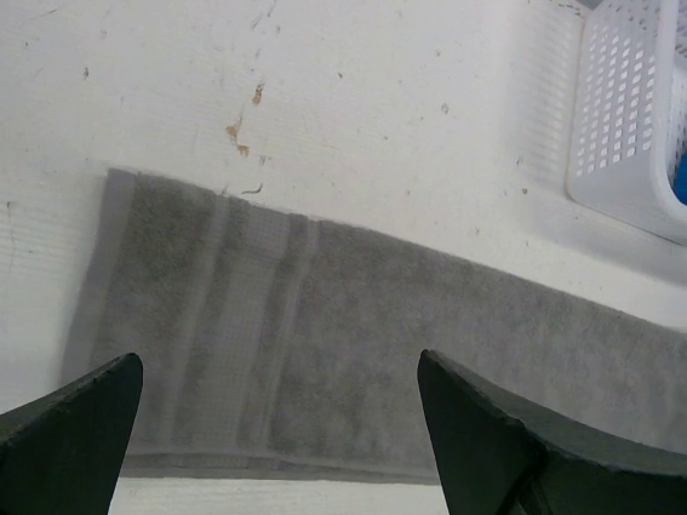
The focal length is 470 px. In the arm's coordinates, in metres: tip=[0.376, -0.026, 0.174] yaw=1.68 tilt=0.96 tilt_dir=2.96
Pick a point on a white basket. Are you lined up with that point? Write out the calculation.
White basket: at (631, 83)
Spot straight below the gripper: (191, 331)
Offset right in the image: about 0.331 m
Offset up in the image: about 0.197 m
Image right, in the arm's axes = (cos(yaw), sin(yaw)) = (cos(1.68), sin(1.68)) = (-0.109, 0.994)
Image up, in the arm's axes = (-sin(yaw), cos(yaw)) = (-0.994, -0.109)
Move = offset right * image right + offset up * image up = 0.331 * (-0.109, 0.994) + 0.197 * (-0.994, -0.109) = (-0.232, 0.308) m
Target = tip + move = (0.376, -0.026) + (-0.232, 0.308) = (0.144, 0.282) m
Distance to move = sqrt((-0.232)^2 + 0.308^2) = 0.386 m
Lined up (within 0.02 m)? 0.386 >= 0.02, so no
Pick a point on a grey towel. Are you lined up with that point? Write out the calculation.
Grey towel: at (279, 327)
Spot straight below the gripper: (191, 331)
Offset right in the image: about 0.060 m
Offset up in the image: about 0.002 m
Image right, in the arm's axes = (cos(yaw), sin(yaw)) = (cos(1.68), sin(1.68)) = (-0.109, 0.994)
Image up, in the arm's axes = (-sin(yaw), cos(yaw)) = (-0.994, -0.109)
Move = offset right * image right + offset up * image up = 0.060 * (-0.109, 0.994) + 0.002 * (-0.994, -0.109) = (-0.009, 0.059) m
Target = tip + move = (0.376, -0.026) + (-0.009, 0.059) = (0.367, 0.033) m
Distance to move = sqrt((-0.009)^2 + 0.059^2) = 0.060 m
Lined up (within 0.02 m)? 0.060 >= 0.02, so no
